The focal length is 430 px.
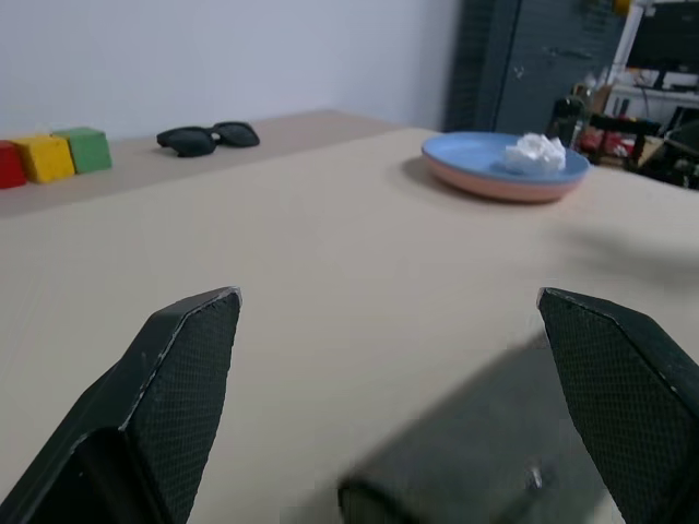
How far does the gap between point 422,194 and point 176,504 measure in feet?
1.38

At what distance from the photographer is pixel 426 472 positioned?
132 mm

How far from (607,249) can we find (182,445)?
1.293 ft

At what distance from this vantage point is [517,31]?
96.8 centimetres

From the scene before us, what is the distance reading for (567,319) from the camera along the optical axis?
3.54 inches

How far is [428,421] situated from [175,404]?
0.11 m

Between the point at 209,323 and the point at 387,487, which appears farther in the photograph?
the point at 387,487

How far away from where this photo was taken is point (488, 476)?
0.424ft

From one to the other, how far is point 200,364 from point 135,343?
1.3 cm

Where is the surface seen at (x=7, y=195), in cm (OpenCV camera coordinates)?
(-32.0, -6.3, 39.5)

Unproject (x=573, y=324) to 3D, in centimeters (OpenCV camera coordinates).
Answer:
(4.6, 1.3, 8.7)

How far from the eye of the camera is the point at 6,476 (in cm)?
15.2

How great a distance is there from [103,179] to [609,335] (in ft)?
1.62

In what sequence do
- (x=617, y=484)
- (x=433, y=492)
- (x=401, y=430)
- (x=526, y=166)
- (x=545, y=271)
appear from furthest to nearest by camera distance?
(x=526, y=166) > (x=545, y=271) > (x=401, y=430) > (x=433, y=492) > (x=617, y=484)

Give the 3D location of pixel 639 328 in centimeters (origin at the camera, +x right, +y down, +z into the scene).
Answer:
(4.9, 1.1, 7.2)

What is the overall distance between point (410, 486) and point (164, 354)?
0.09m

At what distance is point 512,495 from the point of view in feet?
0.41

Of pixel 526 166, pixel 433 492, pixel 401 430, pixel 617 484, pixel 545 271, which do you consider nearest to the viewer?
pixel 617 484

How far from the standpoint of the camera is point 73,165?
456mm

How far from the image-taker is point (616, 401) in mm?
72

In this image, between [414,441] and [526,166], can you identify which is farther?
[526,166]

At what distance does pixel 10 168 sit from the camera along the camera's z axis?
410 mm

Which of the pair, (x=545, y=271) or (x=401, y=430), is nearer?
(x=401, y=430)
